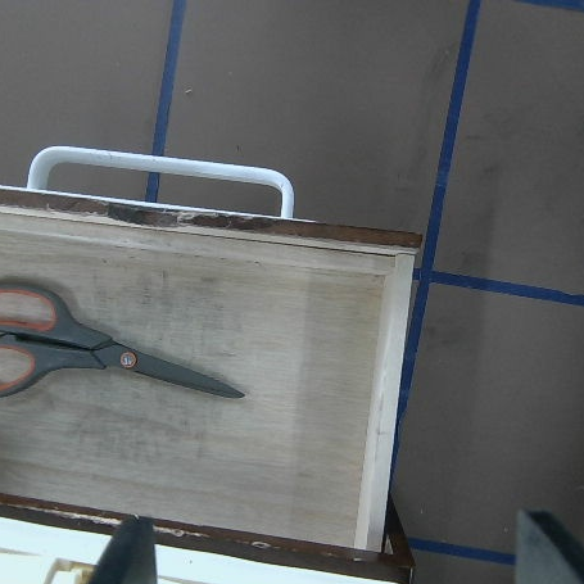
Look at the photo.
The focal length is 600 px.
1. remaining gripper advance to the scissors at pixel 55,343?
9.5 inches.
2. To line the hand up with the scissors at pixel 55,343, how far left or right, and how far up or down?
6.7 inches to the left, 0.4 inches up.
